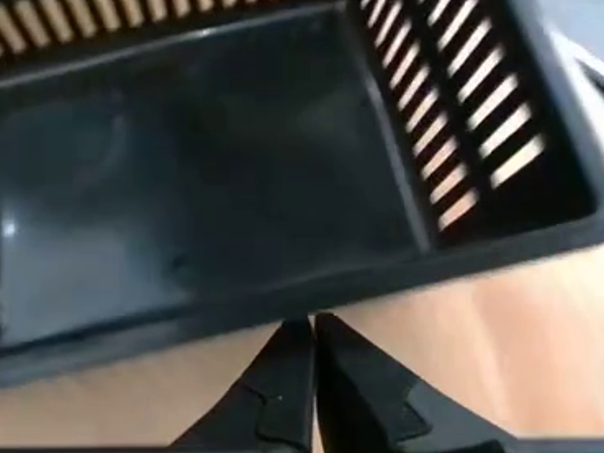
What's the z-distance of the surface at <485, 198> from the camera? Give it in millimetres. 218
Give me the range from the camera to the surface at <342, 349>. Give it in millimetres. 85
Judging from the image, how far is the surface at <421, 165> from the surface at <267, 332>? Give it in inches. 4.6
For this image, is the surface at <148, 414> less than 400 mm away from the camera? Yes
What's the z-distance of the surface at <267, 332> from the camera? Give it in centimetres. 28.2
